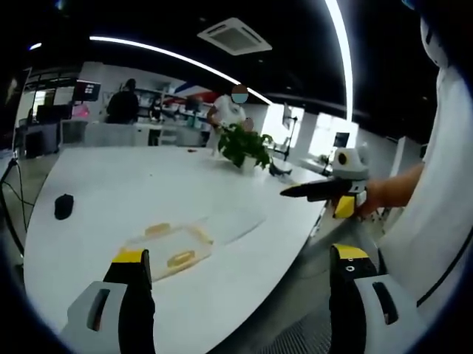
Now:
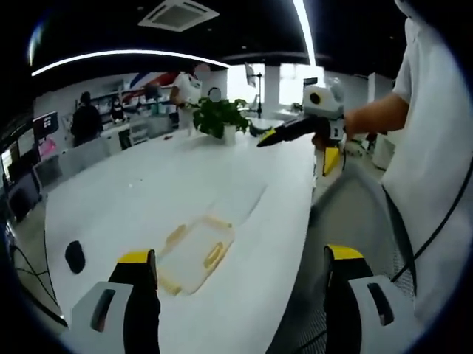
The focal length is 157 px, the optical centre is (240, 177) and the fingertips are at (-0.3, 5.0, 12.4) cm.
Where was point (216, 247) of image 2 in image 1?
[186, 253]
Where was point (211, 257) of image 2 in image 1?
[178, 260]
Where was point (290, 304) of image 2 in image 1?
[244, 328]
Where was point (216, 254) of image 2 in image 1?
[184, 259]
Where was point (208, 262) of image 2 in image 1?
[173, 263]
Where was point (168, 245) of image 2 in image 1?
[147, 234]
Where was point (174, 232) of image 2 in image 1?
[156, 226]
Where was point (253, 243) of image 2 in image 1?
[226, 265]
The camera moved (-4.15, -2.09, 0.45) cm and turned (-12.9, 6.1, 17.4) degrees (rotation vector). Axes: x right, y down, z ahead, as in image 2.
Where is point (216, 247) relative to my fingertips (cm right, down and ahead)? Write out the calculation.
In image 1: (186, 253)
Lens distortion: significant, but it mostly cancels in the depth
Without the rotation = (186, 253) rotated by (12.9, -6.1, -17.4) degrees = (192, 229)
Shift in x = 192 - 216 = -24 px
Pixels from centre = 192 - 240 = -48 px
Depth = (focal length · move right - pixels from centre · move ahead) / shift = (157 · (-4.15) - (-48) · 0.45) / (-24) = (-651.55 - (-21.6)) / (-24) = -629.95 / (-24) = 26.2 cm
Right of the camera ≈ -4.3 cm
Down from the camera ≈ 12.6 cm
Offset = (right, down, depth) - fingertips = (-4.3, 12.6, 26.2) - (-0.3, 5.0, 12.4) = (-4.0, 7.6, 13.8) cm
Is that point where the fingertips would close? no
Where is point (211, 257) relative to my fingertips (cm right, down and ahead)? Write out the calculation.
In image 1: (178, 260)
Lens distortion: too large to triangulate
Depth ≈ 24.6 cm
Right of the camera ≈ -5.0 cm
Down from the camera ≈ 14.0 cm
Offset = (right, down, depth) - fingertips = (-5.0, 14.0, 24.6) - (-0.3, 5.0, 12.4) = (-4.7, 9.0, 12.2) cm
Is that point where the fingertips would close? no
